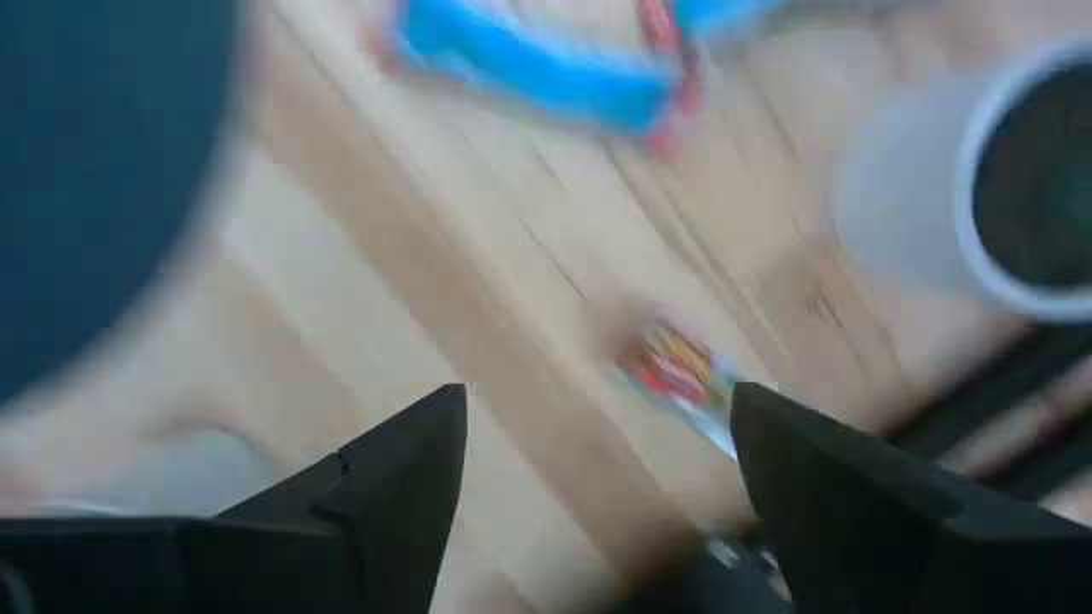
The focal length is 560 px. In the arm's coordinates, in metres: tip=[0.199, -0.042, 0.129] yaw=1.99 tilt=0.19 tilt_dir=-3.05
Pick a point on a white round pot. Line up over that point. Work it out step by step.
White round pot: at (905, 186)
Going straight down, the gripper lands at: (551, 295)
Gap right in the image ≈ 0.132 m
Gap up in the image ≈ 0.047 m
Image right, in the arm's axes = (cos(yaw), sin(yaw)) = (cos(1.99), sin(1.99)) = (-0.407, 0.913)
Image up, in the arm's axes = (-sin(yaw), cos(yaw)) = (-0.913, -0.407)
Move = gap right × image right + gap up × image up = 0.132 × (-0.407, 0.913) + 0.047 × (-0.913, -0.407) = (-0.097, 0.101) m
Target = tip + move = (0.199, -0.042) + (-0.097, 0.101) = (0.102, 0.059) m
Length of the move = √((-0.097)² + 0.101²) = 0.140 m
Lined up before the move (within 0.02 m)? 0.140 ≥ 0.02, so no
